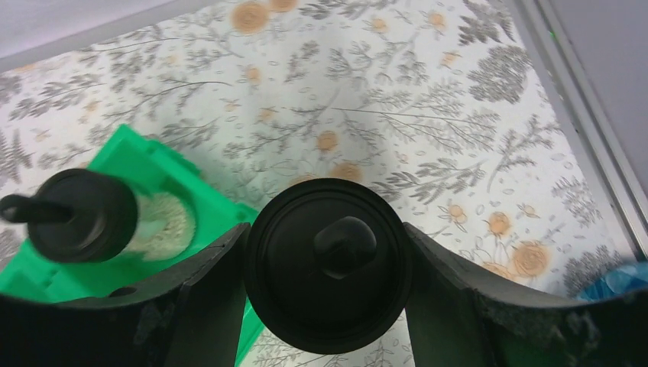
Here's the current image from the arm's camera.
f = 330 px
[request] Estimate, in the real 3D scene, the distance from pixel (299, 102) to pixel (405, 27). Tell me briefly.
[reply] About 0.13 m, straight-line.
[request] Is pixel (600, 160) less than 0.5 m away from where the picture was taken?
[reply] Yes.
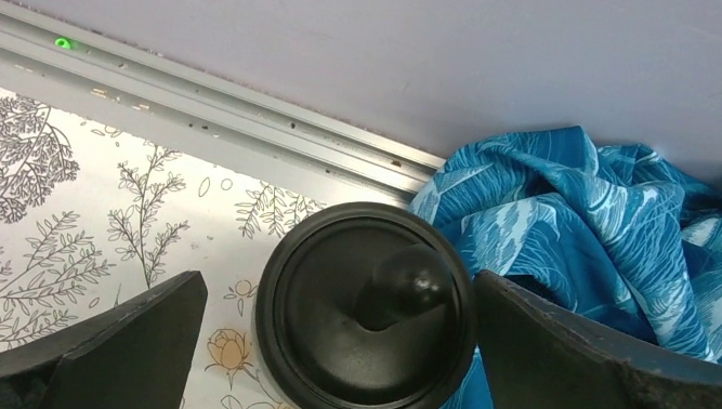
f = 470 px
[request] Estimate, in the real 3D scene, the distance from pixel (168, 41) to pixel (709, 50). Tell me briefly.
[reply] About 0.28 m, straight-line.
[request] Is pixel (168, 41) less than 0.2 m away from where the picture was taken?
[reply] No.
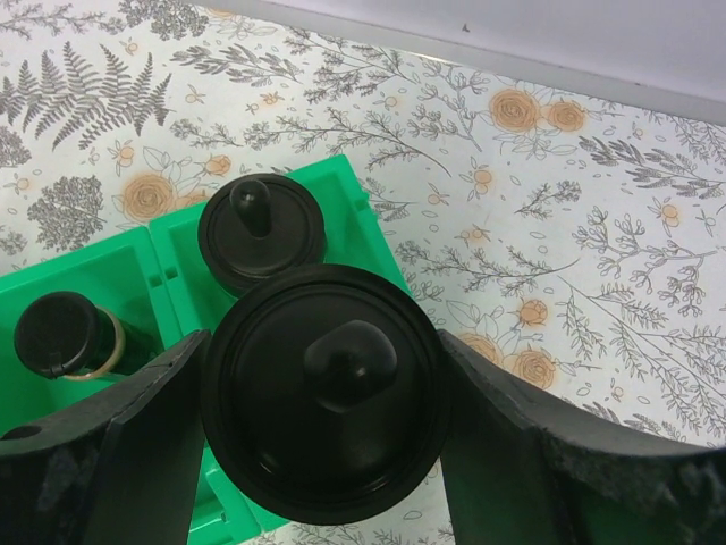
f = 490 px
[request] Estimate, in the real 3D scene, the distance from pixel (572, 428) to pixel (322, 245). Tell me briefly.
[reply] About 0.18 m, straight-line.
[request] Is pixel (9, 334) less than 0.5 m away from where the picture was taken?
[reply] Yes.
